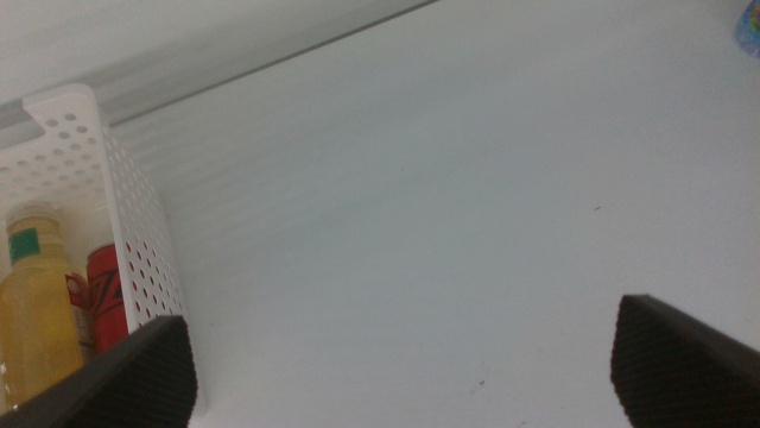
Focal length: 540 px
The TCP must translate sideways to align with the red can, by 21.2 centimetres to the left.
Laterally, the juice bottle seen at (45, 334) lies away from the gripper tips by 25.4 centimetres to the left.
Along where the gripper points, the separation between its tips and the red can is 26.3 centimetres.
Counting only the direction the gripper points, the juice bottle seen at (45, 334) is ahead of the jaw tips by 24.5 centimetres.
